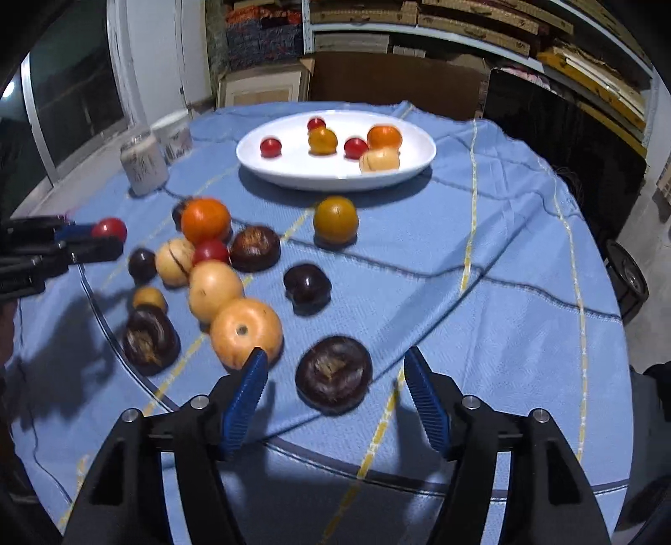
(1) Looking at this photo, what's the depth of point (423, 182)? No need to be exact. Don't use digits.
Solution: Two hundred eighty millimetres
(2) I want to know how far point (446, 212) is from the camera. No need to be exact. Don't use digits.
Solution: Two hundred forty-five millimetres
(3) Looking at this photo, what's the depth of point (152, 151)? No need to be exact. Don't use digits.
Solution: Two hundred sixty millimetres
(4) Figure out whether point (213, 100) or point (160, 242) is nearer the camera.
Solution: Point (160, 242)
